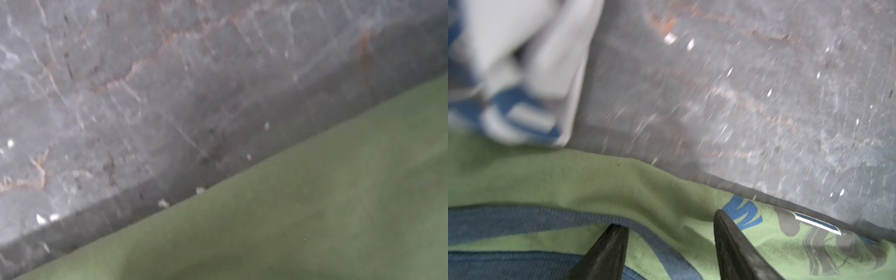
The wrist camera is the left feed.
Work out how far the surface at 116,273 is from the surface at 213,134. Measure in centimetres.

It's about 5.7 centimetres.

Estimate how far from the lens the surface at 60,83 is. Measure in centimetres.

Somewhere near 9.6 centimetres.

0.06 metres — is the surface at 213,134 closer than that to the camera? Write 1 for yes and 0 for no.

0

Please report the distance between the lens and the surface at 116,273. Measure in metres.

Its depth is about 0.099 metres.

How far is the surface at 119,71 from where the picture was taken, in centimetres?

About 9.3 centimetres from the camera.

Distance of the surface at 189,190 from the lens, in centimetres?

It's roughly 9.5 centimetres from the lens.

